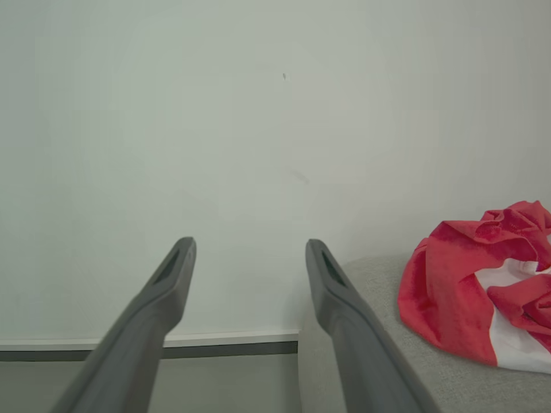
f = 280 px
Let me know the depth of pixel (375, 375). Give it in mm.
61
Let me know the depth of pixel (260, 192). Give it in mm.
516
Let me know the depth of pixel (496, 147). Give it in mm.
511
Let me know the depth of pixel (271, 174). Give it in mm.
505
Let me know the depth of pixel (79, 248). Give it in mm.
532
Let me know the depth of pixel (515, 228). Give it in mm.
276
